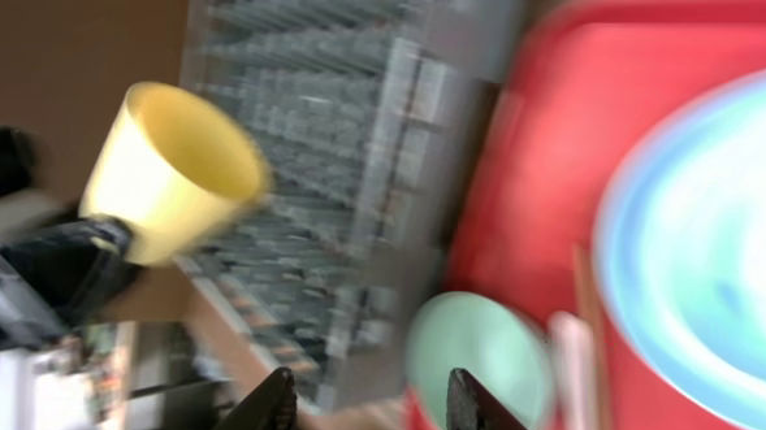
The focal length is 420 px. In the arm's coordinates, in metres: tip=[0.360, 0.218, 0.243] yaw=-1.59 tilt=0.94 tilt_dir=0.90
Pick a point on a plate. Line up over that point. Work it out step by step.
Plate: at (700, 261)
Spot straight below the gripper: (665, 312)
Error right in the image ≈ 0.019 m
Error up in the image ≈ 0.031 m
Image right, in the arm's axes = (cos(yaw), sin(yaw)) = (cos(-1.59), sin(-1.59)) = (-0.019, -1.000)
Image up, in the arm's axes = (-sin(yaw), cos(yaw)) = (1.000, -0.019)
Move = error right * image right + error up * image up = 0.019 * (-0.019, -1.000) + 0.031 * (1.000, -0.019) = (0.031, -0.020) m
Goal = tip + move = (0.360, 0.218) + (0.031, -0.020) = (0.391, 0.198) m
Distance to move = sqrt(0.031^2 + (-0.020)^2) = 0.037 m
Lined up already (within 0.02 m)? 0.037 >= 0.02, so no
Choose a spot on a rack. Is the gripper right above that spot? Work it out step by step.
Rack: at (324, 156)
Spot straight below the gripper: (665, 312)
Error right in the image ≈ -0.337 m
Error up in the image ≈ 0.161 m
Image right, in the arm's axes = (cos(yaw), sin(yaw)) = (cos(-1.59), sin(-1.59)) = (-0.019, -1.000)
Image up, in the arm's axes = (-sin(yaw), cos(yaw)) = (1.000, -0.019)
Move = error right * image right + error up * image up = -0.337 * (-0.019, -1.000) + 0.161 * (1.000, -0.019) = (0.167, 0.334) m
Goal = tip + move = (0.360, 0.218) + (0.167, 0.334) = (0.527, 0.552) m
Distance to move = sqrt(0.167^2 + 0.334^2) = 0.373 m
Lined up (within 0.02 m)? 0.373 >= 0.02, so no
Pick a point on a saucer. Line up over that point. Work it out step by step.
Saucer: at (479, 357)
Spot straight below the gripper: (665, 312)
Error right in the image ≈ -0.137 m
Error up in the image ≈ -0.050 m
Image right, in the arm's axes = (cos(yaw), sin(yaw)) = (cos(-1.59), sin(-1.59)) = (-0.019, -1.000)
Image up, in the arm's axes = (-sin(yaw), cos(yaw)) = (1.000, -0.019)
Move = error right * image right + error up * image up = -0.137 * (-0.019, -1.000) + (-0.050) * (1.000, -0.019) = (-0.047, 0.138) m
Goal = tip + move = (0.360, 0.218) + (-0.047, 0.138) = (0.313, 0.356) m
Distance to move = sqrt((-0.047)^2 + 0.138^2) = 0.146 m
Lined up already (within 0.02 m)? 0.146 >= 0.02, so no
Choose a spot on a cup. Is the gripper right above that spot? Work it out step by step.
Cup: at (173, 170)
Spot straight below the gripper: (665, 312)
Error right in the image ≈ -0.135 m
Error up in the image ≈ 0.072 m
Image right, in the arm's axes = (cos(yaw), sin(yaw)) = (cos(-1.59), sin(-1.59)) = (-0.019, -1.000)
Image up, in the arm's axes = (-sin(yaw), cos(yaw)) = (1.000, -0.019)
Move = error right * image right + error up * image up = -0.135 * (-0.019, -1.000) + 0.072 * (1.000, -0.019) = (0.075, 0.134) m
Goal = tip + move = (0.360, 0.218) + (0.075, 0.134) = (0.435, 0.352) m
Distance to move = sqrt(0.075^2 + 0.134^2) = 0.154 m
Lined up (within 0.02 m)? 0.154 >= 0.02, so no
